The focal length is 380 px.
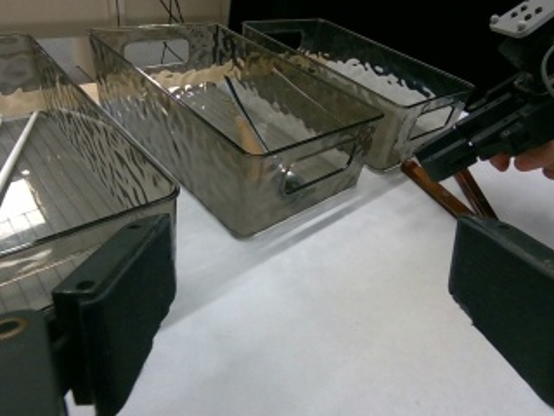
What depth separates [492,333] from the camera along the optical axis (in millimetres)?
80

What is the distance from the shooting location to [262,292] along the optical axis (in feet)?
0.834

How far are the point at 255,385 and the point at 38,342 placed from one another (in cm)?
16.9

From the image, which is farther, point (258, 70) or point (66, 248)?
point (258, 70)

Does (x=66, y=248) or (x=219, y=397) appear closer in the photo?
(x=66, y=248)

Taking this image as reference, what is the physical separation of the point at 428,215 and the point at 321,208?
10.5 centimetres

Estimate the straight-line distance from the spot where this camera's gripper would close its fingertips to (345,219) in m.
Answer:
0.219

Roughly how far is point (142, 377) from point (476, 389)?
0.194 meters

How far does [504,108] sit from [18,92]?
0.434m

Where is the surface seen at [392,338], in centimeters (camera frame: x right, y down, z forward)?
(7.5, 8.5, 24.1)

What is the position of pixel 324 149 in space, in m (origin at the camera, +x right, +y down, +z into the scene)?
(0.036, -0.044, 0.286)

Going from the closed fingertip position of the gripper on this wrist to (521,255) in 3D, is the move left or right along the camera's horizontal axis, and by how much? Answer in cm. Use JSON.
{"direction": "right", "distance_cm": 3.6}

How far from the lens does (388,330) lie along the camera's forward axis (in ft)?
0.806

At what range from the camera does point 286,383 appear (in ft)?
0.683

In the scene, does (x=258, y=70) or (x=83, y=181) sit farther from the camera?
(x=258, y=70)

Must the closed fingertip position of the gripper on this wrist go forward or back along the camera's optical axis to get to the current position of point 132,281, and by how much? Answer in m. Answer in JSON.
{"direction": "back", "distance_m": 0.040}

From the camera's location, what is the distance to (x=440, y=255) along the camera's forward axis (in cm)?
31.1

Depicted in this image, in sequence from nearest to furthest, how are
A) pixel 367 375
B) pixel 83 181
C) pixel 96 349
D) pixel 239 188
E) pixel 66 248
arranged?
1. pixel 96 349
2. pixel 66 248
3. pixel 367 375
4. pixel 239 188
5. pixel 83 181

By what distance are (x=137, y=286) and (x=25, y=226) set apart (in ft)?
0.779

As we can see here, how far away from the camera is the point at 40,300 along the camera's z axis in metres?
0.220

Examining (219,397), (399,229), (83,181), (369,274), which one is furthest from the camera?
(399,229)

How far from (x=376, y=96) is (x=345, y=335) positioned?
23.1 cm

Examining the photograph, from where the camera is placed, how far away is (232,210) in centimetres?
27.6

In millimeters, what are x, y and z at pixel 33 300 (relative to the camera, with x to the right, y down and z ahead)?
(-141, 54, 220)

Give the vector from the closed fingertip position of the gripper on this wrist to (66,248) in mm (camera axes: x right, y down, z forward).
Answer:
(-107, 11, 58)

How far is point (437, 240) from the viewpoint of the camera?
1.069 feet

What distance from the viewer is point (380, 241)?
31.2cm
